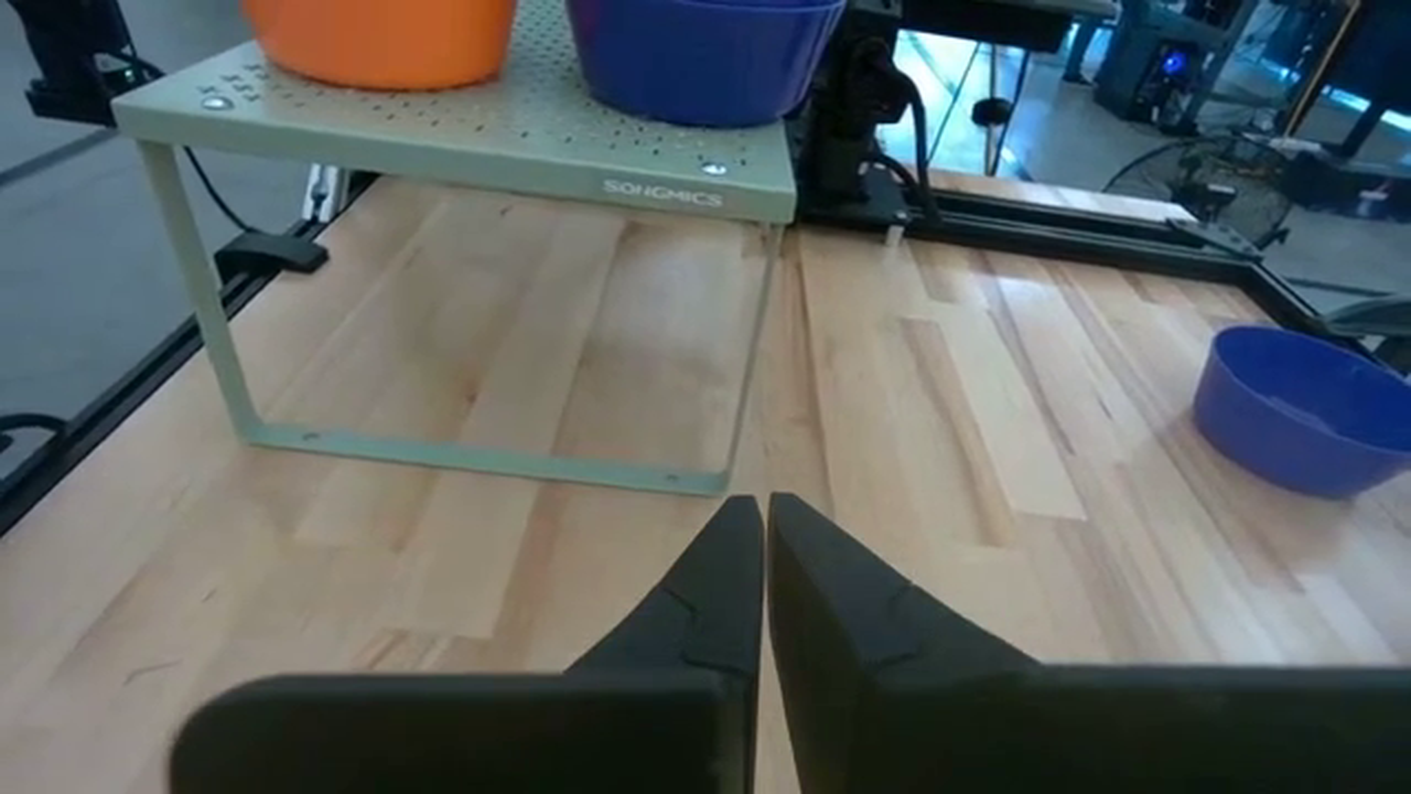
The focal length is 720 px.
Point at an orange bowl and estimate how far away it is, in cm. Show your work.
Position in the image: (389, 45)
Opposite edges: (261, 45), (508, 45)
Size in the image = 508 - 261 = 247 px
Physical size ≈ 9.3 cm
Depth = focal length × physical size / size in the image = 720 × 9.3 / 247 = 27.1 cm
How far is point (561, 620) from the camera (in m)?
0.28
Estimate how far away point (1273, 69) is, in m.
3.95
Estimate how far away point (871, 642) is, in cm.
6.4
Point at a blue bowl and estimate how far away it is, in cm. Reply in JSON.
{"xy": [1301, 378], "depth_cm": 46.0}
